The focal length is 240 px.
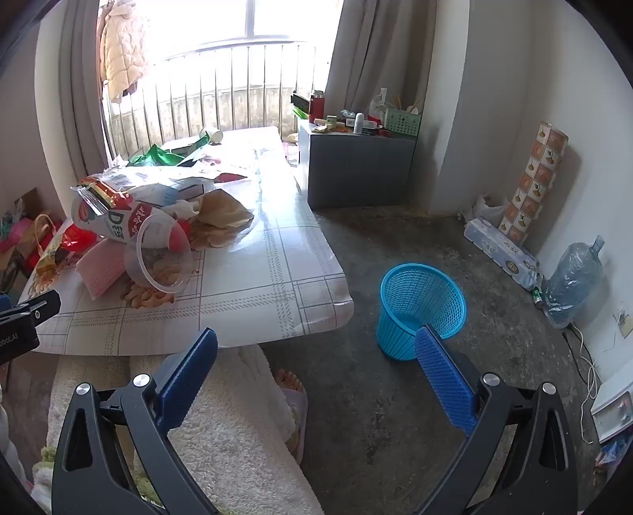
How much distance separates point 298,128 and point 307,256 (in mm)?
1215

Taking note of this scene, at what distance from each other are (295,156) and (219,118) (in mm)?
919

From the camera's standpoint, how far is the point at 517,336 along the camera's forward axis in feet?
2.342

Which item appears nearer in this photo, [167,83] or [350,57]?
[350,57]

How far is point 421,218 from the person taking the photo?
50.00 inches

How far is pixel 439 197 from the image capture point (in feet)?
4.045

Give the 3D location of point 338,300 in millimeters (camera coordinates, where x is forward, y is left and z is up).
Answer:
(238, -24, -38)

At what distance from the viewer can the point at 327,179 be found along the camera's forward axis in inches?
45.06

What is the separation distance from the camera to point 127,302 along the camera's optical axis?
214 millimetres

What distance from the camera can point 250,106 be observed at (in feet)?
6.134

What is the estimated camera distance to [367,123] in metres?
1.029

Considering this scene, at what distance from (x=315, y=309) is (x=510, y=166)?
5.464ft

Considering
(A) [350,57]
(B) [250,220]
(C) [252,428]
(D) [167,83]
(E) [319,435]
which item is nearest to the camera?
(C) [252,428]

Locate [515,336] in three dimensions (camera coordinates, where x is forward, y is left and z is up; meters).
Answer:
(0.715, -0.828, -0.310)

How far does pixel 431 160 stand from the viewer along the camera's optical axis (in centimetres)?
115.8

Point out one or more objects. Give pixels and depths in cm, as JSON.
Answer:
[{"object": "blue basket", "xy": [419, 309], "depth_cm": 74.0}]

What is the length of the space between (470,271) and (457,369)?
1.139 metres

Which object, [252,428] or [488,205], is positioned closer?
[252,428]
